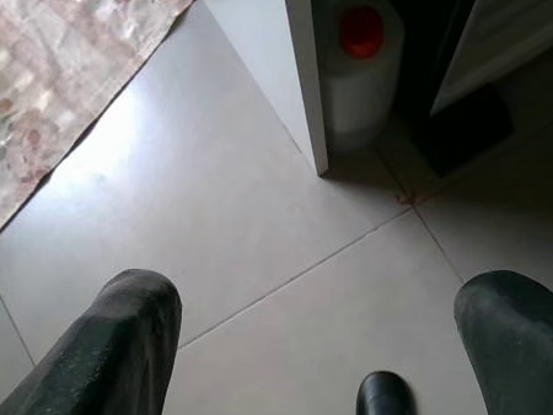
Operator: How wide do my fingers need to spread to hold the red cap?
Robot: 0.042 m
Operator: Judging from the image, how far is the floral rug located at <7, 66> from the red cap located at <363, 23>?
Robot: 0.610 m
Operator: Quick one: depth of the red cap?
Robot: 0.437 m
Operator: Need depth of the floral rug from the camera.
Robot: 0.769 m
